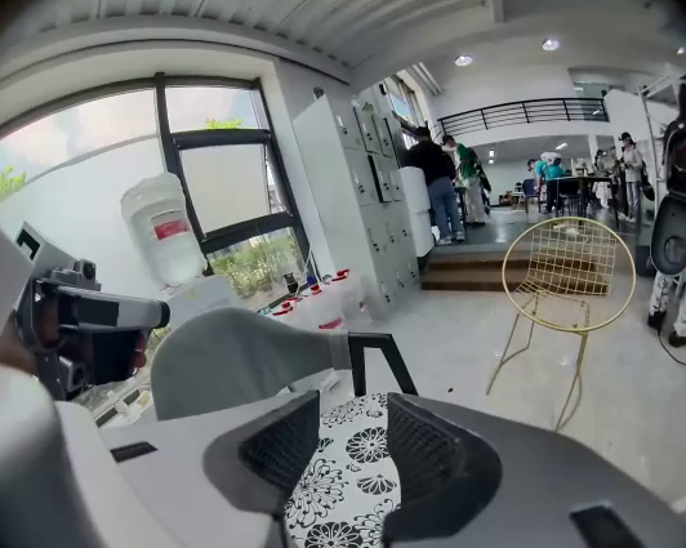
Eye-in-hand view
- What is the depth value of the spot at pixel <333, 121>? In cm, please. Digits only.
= 123.5
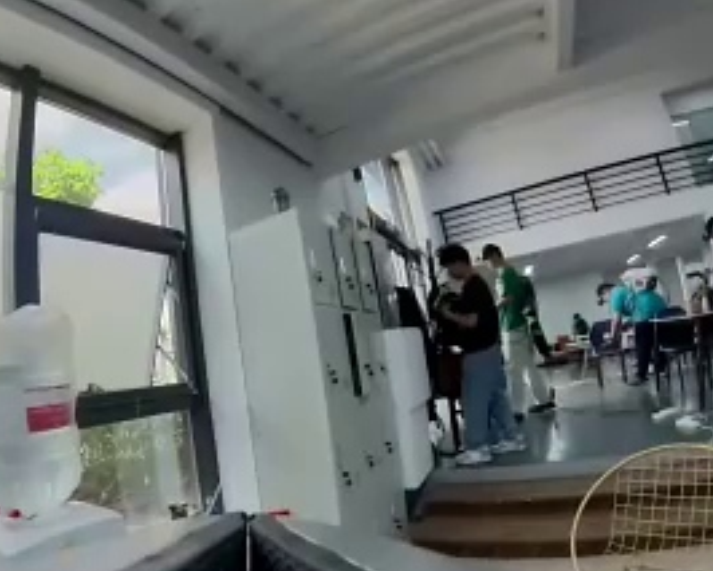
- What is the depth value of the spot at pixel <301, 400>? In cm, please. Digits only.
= 168.9
